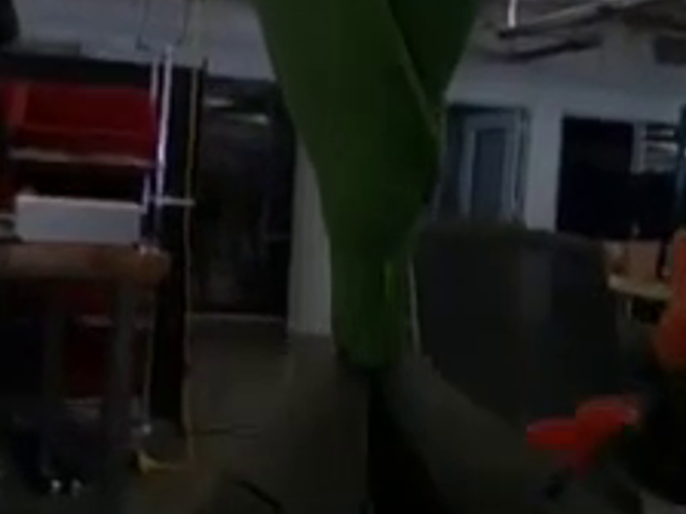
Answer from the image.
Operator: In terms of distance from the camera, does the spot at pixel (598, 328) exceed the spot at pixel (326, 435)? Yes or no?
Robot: yes
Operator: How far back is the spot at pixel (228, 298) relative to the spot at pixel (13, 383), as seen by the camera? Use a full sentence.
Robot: Along the depth axis, the spot at pixel (228, 298) lies beyond the spot at pixel (13, 383) by 205 cm.
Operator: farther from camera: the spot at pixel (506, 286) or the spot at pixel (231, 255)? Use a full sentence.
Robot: Between the spot at pixel (506, 286) and the spot at pixel (231, 255), the one lying at greater depth is the spot at pixel (231, 255).
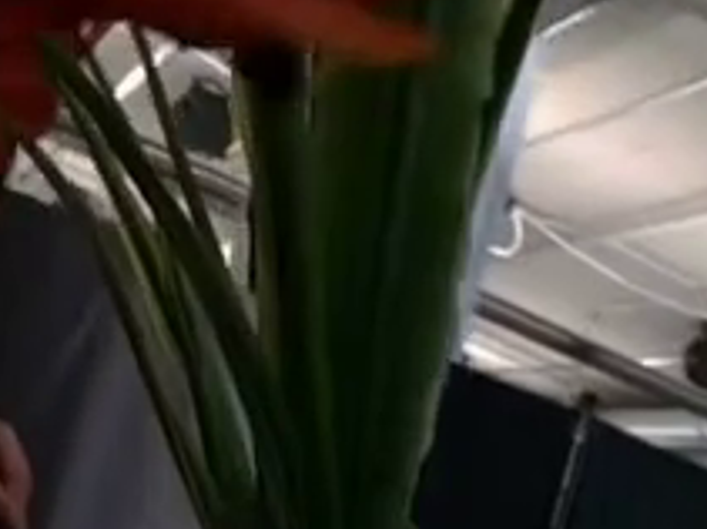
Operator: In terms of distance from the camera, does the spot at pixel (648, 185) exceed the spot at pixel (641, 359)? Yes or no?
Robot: no
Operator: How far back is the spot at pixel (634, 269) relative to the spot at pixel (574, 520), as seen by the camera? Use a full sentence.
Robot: Along the depth axis, the spot at pixel (634, 269) lies beyond the spot at pixel (574, 520) by 218 cm.
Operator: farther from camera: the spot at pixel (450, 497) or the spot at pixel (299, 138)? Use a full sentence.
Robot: Between the spot at pixel (450, 497) and the spot at pixel (299, 138), the one lying at greater depth is the spot at pixel (450, 497).
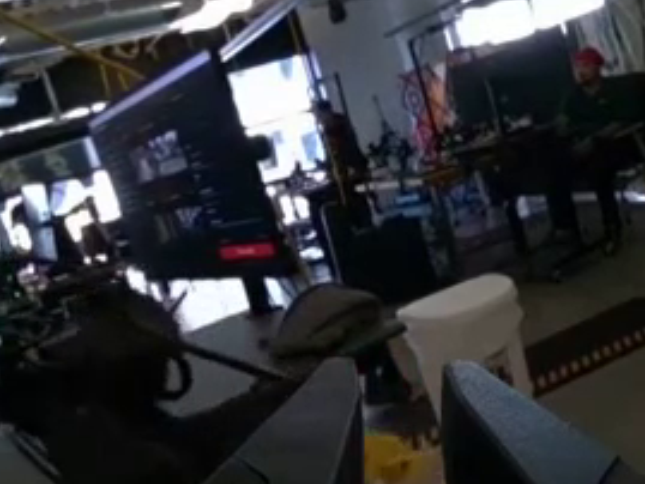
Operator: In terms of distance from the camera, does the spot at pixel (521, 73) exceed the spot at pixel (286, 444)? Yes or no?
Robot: yes
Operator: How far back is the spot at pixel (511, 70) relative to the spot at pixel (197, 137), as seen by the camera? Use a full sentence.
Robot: Along the depth axis, the spot at pixel (511, 70) lies beyond the spot at pixel (197, 137) by 365 cm.
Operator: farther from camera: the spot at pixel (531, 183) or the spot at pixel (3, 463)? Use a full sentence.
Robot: Between the spot at pixel (531, 183) and the spot at pixel (3, 463), the one lying at greater depth is the spot at pixel (531, 183).
